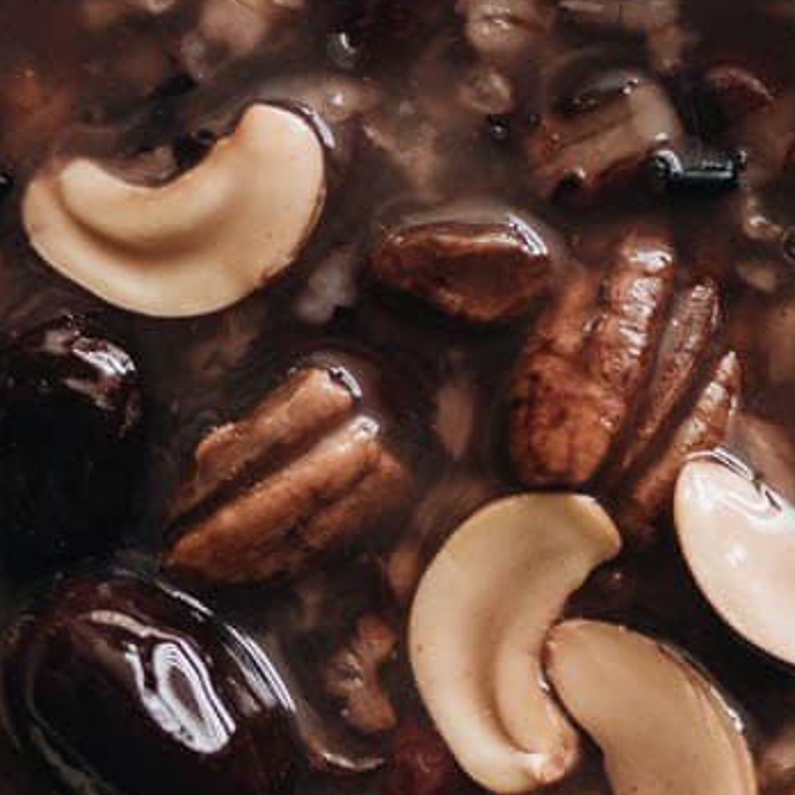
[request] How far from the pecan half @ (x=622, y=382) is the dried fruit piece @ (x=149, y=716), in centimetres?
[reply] Looks like 4.5 cm.
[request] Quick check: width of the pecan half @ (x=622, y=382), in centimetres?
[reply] Close to 1.7 cm.
